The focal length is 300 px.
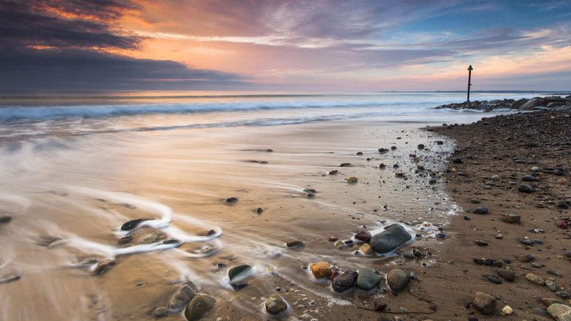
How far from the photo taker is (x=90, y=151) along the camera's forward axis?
770 centimetres

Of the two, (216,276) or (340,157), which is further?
(340,157)

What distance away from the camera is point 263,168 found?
5.69 m

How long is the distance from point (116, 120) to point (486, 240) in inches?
684

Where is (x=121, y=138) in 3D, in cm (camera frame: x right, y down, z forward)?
(-559, -75, 1000)

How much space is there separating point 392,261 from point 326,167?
3.30m

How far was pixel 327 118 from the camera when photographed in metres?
18.8

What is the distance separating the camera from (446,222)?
10.1 ft

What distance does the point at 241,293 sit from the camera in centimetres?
209

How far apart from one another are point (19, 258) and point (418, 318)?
3.33 meters

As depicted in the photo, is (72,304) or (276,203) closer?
(72,304)

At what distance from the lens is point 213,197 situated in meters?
4.14

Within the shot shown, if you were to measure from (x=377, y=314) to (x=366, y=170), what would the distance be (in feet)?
11.9

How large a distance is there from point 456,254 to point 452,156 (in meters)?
4.33

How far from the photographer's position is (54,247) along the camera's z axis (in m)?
2.86

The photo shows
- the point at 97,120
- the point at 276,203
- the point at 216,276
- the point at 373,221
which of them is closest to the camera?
the point at 216,276

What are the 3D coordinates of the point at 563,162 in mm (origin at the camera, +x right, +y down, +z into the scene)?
(4659, 30, 5007)

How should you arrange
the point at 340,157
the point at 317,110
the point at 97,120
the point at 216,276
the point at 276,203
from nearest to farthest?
the point at 216,276 → the point at 276,203 → the point at 340,157 → the point at 97,120 → the point at 317,110

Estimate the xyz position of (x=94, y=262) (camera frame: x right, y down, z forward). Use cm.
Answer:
(-166, 88, 257)

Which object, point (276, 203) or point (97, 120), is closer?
point (276, 203)

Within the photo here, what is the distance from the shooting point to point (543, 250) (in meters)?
2.45

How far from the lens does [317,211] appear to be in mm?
3492

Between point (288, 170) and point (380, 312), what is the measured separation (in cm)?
376
